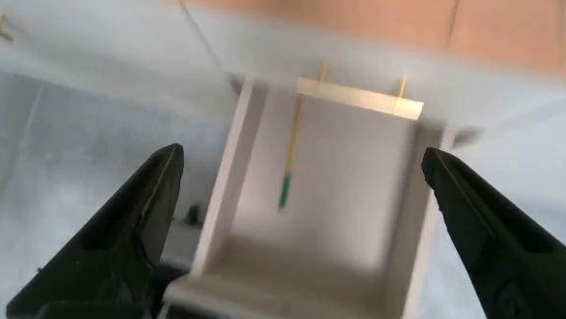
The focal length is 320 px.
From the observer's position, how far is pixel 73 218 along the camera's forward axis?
3.463 feet

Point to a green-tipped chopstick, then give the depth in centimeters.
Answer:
(291, 148), 65.6 centimeters

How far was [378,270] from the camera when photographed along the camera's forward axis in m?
0.613

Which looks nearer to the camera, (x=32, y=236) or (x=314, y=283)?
(x=314, y=283)

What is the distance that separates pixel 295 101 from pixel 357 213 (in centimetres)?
25.6

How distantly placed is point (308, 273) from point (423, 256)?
227mm

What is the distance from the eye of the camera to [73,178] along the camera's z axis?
1049mm

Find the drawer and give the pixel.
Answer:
(362, 252)

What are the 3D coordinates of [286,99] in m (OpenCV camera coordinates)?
(0.008, -0.125, 0.660)

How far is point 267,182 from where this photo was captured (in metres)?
0.656

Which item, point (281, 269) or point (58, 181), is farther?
point (58, 181)

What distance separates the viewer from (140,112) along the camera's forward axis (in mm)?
1013

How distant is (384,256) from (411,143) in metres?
0.224

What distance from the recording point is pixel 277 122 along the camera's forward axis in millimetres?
660

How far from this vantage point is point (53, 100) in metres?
1.051

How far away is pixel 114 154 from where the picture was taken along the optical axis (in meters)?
1.026

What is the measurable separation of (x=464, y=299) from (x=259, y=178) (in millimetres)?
750

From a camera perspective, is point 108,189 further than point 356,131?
Yes

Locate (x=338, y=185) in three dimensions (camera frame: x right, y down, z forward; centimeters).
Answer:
(11.1, 5.3, 64.0)
